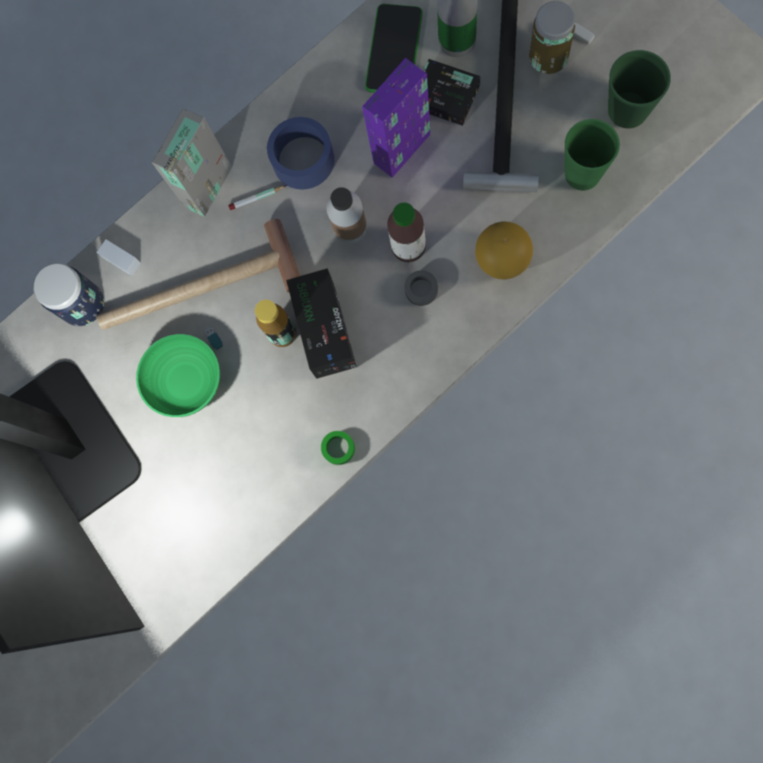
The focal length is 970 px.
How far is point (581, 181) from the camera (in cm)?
140.9
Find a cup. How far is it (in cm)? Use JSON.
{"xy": [589, 152], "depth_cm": 143.8}
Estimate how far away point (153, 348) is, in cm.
141.4
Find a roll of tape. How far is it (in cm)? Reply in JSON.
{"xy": [421, 276], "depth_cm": 142.6}
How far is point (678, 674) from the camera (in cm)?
212.3
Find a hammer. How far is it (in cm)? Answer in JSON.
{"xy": [503, 117], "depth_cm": 145.4}
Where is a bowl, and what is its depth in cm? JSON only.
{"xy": [178, 375], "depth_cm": 143.7}
